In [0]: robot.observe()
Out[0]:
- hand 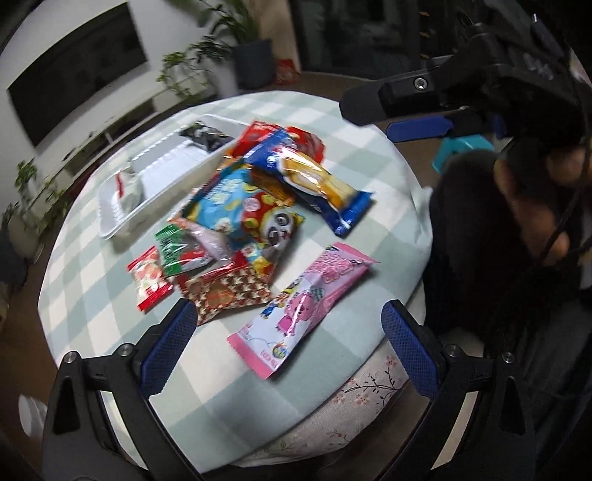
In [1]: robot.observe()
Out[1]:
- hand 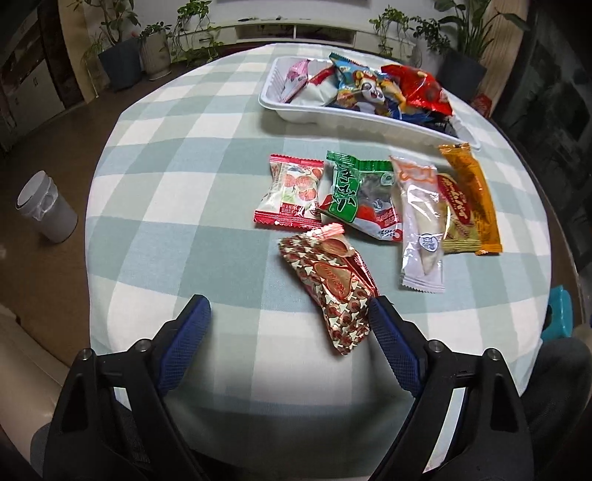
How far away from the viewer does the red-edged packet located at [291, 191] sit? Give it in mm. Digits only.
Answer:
158
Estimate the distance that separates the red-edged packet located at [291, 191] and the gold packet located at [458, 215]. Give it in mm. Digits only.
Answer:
137
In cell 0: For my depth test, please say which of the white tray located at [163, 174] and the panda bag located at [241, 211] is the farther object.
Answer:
white tray
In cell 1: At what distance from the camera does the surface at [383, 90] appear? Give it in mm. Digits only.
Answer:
241
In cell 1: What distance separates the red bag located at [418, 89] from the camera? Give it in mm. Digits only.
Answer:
203
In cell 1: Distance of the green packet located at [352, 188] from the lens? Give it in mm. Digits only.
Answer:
157
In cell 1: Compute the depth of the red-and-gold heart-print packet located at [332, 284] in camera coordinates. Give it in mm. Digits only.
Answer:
120
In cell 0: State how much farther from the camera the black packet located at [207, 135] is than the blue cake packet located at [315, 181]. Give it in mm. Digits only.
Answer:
125
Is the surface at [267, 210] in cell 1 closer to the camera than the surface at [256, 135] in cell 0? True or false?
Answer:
true
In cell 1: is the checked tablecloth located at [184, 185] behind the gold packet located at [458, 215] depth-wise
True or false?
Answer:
true
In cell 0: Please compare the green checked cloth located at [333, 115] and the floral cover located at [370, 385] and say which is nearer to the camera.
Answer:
floral cover
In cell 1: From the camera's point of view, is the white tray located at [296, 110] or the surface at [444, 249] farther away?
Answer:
white tray located at [296, 110]
